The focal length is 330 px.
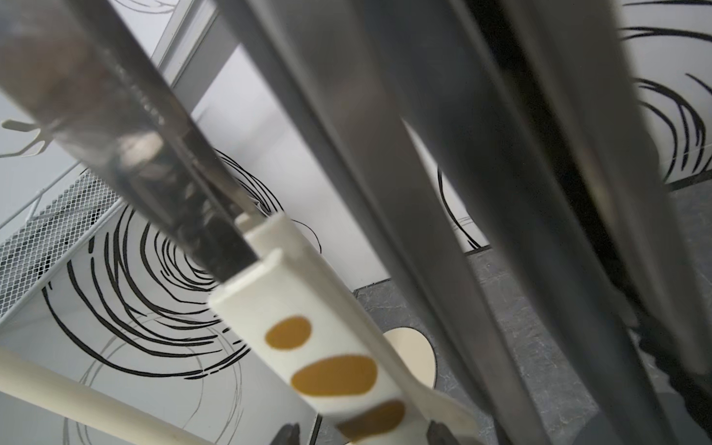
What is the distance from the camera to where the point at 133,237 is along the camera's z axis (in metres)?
0.43

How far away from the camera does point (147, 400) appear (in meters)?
0.38

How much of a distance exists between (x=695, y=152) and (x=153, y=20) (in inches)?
23.66

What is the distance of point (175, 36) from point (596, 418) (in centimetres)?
51.1

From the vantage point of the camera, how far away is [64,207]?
14.21 inches

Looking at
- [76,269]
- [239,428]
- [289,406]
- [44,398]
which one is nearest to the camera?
[44,398]

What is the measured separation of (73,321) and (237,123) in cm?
29.6

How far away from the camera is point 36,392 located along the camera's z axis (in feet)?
0.65

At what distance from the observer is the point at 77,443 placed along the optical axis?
0.32 metres

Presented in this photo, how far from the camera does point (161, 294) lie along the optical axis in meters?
0.43

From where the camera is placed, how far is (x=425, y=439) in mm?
90

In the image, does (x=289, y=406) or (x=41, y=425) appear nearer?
(x=41, y=425)

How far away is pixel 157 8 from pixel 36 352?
0.37 metres

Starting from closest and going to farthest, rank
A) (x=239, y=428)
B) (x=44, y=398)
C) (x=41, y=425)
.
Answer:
1. (x=44, y=398)
2. (x=41, y=425)
3. (x=239, y=428)

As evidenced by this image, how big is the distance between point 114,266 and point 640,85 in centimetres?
59.8

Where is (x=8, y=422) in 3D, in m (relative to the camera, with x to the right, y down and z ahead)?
(-0.325, 0.176, 0.298)

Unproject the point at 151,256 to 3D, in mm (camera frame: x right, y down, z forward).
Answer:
(-270, 44, 435)

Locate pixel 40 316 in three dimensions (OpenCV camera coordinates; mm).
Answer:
(-329, 93, 339)

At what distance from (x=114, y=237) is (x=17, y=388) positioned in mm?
251

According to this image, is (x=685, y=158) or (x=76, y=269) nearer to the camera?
(x=685, y=158)

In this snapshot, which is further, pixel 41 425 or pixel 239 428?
pixel 239 428

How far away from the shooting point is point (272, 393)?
48.3 centimetres

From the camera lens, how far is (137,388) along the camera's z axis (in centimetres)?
37.5
